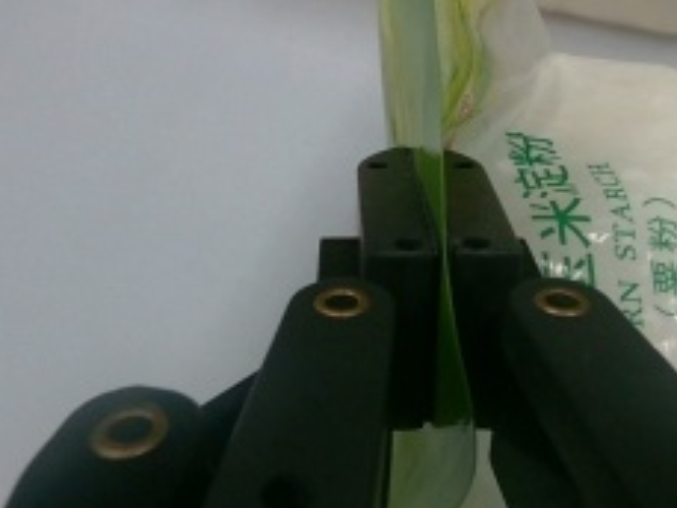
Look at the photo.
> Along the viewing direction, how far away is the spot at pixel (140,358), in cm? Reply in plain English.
The spot at pixel (140,358) appears at a camera distance of 21.8 centimeters.
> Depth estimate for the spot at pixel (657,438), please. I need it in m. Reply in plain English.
The distance from the camera to the spot at pixel (657,438) is 0.056 meters.
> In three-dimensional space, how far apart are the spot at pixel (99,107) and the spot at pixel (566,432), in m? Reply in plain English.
A straight line from the spot at pixel (99,107) to the spot at pixel (566,432) would be 0.267 meters long.
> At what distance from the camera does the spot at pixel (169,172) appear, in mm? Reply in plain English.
The distance between the lens and the spot at pixel (169,172) is 255 millimeters.
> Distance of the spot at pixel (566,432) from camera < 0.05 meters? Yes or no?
No.
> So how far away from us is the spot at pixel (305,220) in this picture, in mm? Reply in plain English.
The camera sees the spot at pixel (305,220) at a depth of 229 millimeters.
